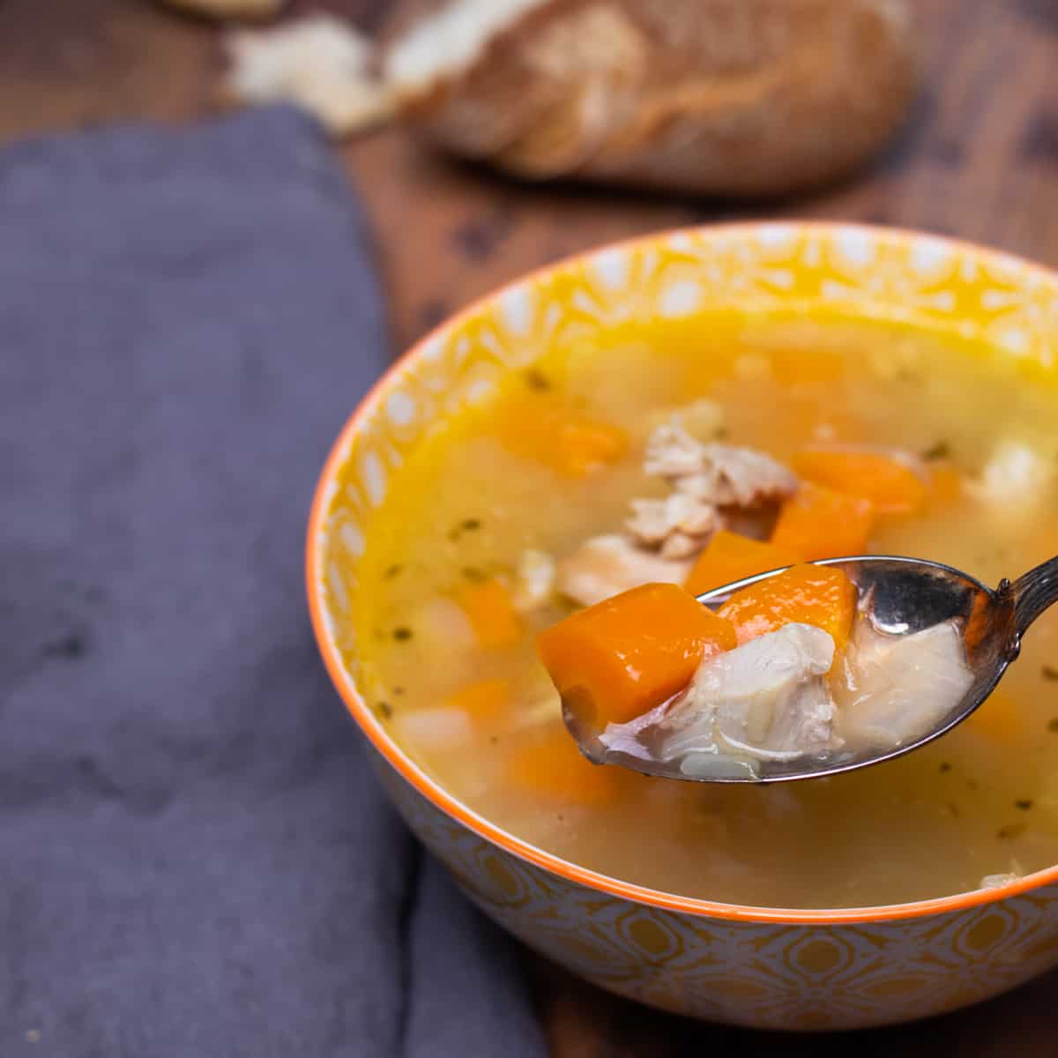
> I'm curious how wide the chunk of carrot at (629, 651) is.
1.6 centimeters
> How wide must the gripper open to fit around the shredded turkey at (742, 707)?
1.6 centimeters
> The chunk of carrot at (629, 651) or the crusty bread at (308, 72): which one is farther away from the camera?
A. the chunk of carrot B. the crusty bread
B.
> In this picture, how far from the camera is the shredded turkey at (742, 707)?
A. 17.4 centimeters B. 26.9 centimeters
B.
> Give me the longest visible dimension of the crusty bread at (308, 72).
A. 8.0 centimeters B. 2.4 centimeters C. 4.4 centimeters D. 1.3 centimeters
C.
